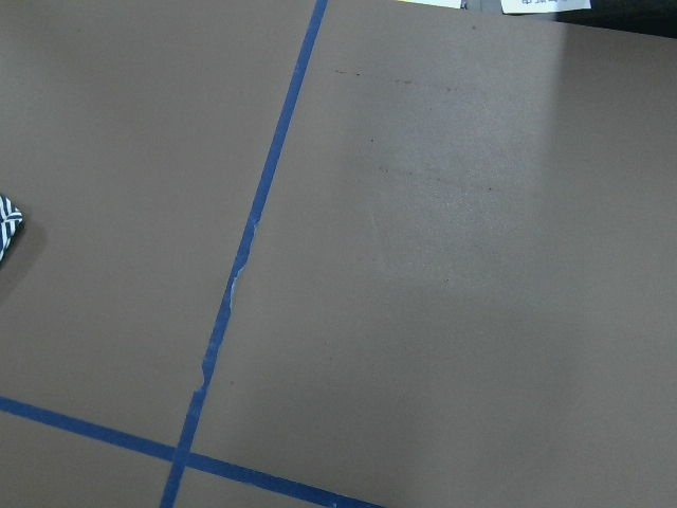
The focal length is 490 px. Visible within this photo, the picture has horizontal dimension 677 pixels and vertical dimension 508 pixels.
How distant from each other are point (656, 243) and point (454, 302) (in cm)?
15.3

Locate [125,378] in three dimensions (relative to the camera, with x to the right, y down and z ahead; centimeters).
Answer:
(-16.0, 9.4, 36.6)

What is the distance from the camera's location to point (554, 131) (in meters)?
0.386

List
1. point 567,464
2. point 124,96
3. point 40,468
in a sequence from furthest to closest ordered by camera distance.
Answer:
point 124,96 > point 40,468 > point 567,464

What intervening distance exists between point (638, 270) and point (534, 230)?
7.7 centimetres

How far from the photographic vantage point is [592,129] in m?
0.383

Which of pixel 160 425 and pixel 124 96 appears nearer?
pixel 160 425

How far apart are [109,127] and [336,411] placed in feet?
1.003

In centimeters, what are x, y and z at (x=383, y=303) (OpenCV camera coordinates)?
(3.2, 3.8, 36.3)

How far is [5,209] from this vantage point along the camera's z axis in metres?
0.402

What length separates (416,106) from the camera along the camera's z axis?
0.402m

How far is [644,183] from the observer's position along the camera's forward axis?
369 mm

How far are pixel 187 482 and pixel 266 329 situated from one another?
0.118 m

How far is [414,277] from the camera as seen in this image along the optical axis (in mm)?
366

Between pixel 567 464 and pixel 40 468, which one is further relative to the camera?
pixel 40 468

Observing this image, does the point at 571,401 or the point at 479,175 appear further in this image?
the point at 479,175

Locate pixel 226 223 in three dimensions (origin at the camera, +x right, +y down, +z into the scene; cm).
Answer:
(-9.0, -2.3, 39.0)

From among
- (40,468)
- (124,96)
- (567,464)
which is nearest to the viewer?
(567,464)

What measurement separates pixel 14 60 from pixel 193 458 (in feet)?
1.292

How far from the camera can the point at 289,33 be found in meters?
0.431

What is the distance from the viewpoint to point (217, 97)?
1.382ft

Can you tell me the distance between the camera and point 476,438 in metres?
0.334

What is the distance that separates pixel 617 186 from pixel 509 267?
0.105m
